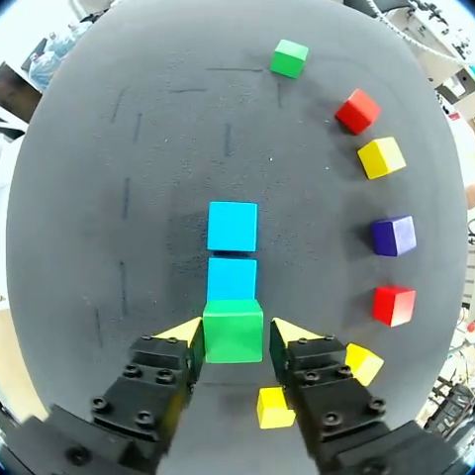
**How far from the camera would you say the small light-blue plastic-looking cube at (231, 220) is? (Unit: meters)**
0.127 meters.

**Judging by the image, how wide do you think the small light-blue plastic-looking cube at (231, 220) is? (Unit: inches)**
1.2 inches.

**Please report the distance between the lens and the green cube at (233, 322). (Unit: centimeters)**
9.7 centimeters.

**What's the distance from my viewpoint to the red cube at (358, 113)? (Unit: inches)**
5.4 inches.

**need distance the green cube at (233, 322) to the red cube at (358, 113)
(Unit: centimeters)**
19.3 centimeters.

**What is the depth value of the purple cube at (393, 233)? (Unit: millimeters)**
133 millimeters.

